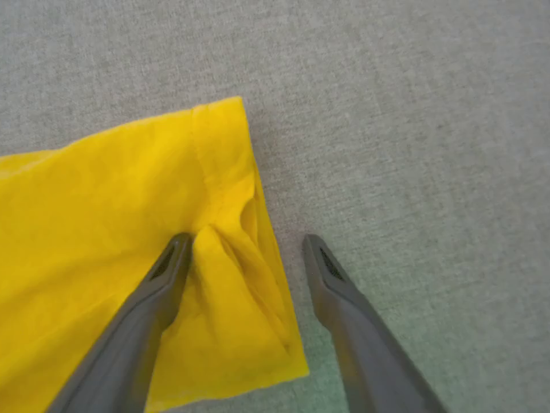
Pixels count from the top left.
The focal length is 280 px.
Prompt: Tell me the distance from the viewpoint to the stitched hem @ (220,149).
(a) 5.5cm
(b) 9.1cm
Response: (b)

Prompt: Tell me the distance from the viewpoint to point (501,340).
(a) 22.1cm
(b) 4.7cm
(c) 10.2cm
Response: (c)

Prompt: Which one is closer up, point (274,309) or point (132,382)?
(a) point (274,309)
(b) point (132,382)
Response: (b)

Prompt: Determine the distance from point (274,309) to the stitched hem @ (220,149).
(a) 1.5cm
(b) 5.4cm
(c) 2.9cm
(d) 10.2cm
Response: (b)

